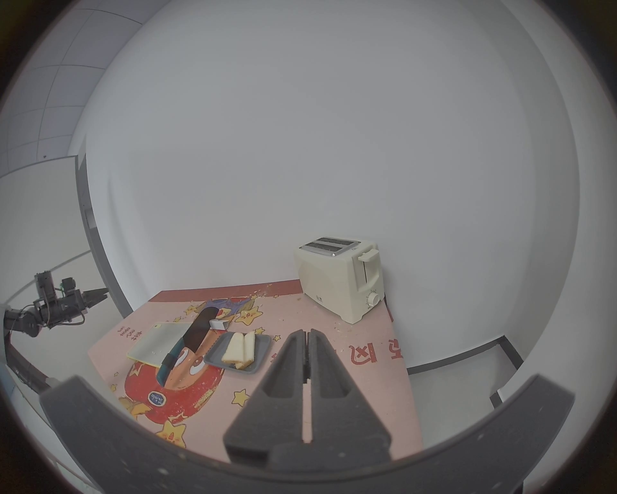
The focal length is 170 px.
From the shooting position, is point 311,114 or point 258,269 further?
point 258,269

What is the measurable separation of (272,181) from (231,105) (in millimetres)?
363

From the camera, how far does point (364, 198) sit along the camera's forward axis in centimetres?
52.9

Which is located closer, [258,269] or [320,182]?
[320,182]

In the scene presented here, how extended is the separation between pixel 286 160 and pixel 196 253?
1.695 ft

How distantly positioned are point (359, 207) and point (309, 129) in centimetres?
31.3

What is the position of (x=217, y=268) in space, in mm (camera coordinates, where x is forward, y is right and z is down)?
(634, -366, 88)

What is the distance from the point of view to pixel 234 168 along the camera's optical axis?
0.542 meters

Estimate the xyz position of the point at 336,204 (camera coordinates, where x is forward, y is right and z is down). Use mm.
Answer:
(548, 101, -143)

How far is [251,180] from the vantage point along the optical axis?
1.795ft

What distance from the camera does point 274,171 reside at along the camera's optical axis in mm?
538

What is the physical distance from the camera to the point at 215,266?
63.2 cm

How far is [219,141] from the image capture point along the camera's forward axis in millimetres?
522

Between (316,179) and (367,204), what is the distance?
187 millimetres

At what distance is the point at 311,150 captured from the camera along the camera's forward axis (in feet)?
1.669

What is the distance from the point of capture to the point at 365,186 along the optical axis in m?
0.517
